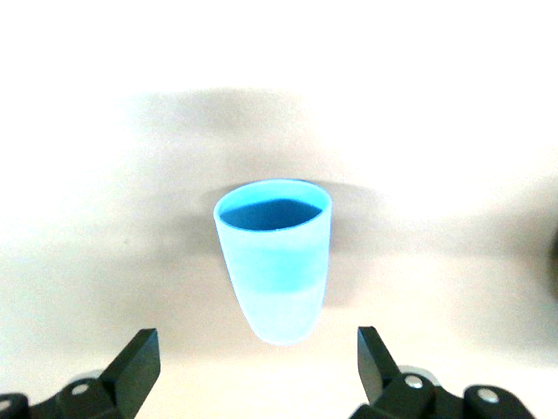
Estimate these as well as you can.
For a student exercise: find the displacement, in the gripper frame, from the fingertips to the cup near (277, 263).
Looks like 0.009m right, 0.022m up and 0.047m forward.
